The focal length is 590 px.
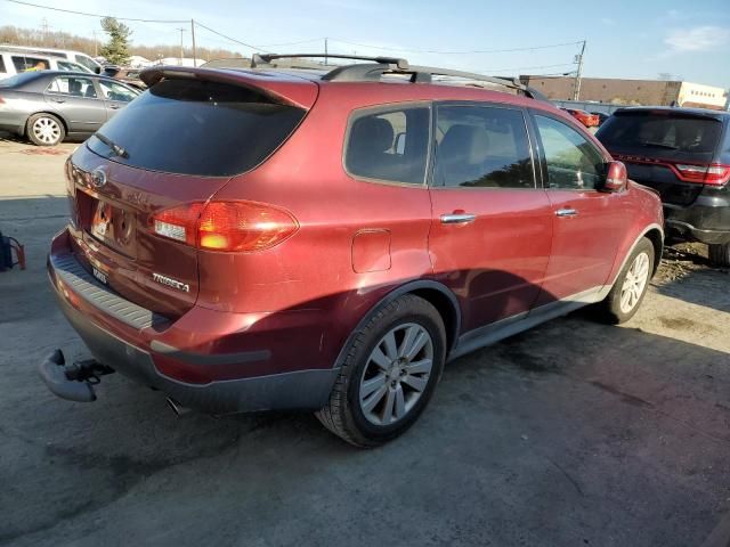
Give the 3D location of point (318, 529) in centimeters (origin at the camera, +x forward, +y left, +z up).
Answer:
(239, 19, -105)

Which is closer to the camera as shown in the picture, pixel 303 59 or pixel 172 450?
pixel 172 450

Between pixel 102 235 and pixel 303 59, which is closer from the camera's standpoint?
pixel 102 235

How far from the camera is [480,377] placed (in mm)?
3773

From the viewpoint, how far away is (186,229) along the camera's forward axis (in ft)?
7.45

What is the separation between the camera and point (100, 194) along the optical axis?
2682 millimetres

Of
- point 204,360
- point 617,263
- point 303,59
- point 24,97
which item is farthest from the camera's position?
point 24,97

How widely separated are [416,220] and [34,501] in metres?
2.03

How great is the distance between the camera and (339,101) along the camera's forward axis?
2.58m

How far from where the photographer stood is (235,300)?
229 centimetres

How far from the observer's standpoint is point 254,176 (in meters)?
2.32

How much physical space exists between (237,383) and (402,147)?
1.35 meters

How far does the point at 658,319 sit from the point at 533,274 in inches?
83.6

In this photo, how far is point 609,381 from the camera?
3.88 meters

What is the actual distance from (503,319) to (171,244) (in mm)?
2108

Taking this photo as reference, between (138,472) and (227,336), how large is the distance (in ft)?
2.95

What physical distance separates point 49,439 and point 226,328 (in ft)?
4.16

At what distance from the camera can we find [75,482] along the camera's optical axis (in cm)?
254

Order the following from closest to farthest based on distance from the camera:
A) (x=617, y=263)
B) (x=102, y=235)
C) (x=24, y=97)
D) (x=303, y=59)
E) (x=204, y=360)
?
(x=204, y=360), (x=102, y=235), (x=303, y=59), (x=617, y=263), (x=24, y=97)

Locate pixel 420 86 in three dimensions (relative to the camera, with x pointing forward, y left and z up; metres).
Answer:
(3.00, -0.28, 0.96)

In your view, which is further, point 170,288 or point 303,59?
point 303,59

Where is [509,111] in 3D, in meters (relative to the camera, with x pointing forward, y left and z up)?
(3.50, -0.86, 0.97)

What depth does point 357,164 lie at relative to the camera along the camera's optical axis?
2617mm
